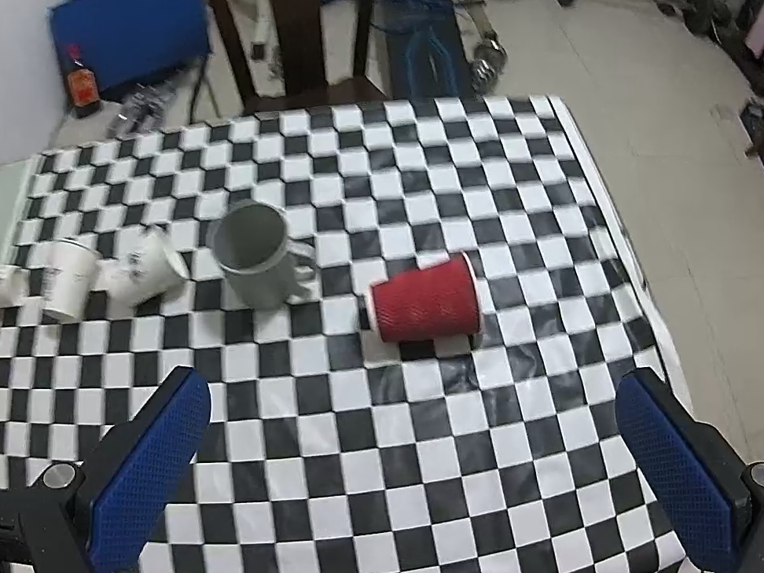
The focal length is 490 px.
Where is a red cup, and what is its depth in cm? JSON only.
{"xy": [427, 303], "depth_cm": 47.4}
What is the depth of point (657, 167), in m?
1.702
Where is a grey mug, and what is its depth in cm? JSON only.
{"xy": [269, 267], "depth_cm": 45.8}
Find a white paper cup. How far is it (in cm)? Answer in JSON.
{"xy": [73, 263], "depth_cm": 47.8}
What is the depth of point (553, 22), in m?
2.204
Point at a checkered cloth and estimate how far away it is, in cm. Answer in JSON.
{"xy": [370, 494], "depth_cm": 42.9}
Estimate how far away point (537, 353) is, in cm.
52.4
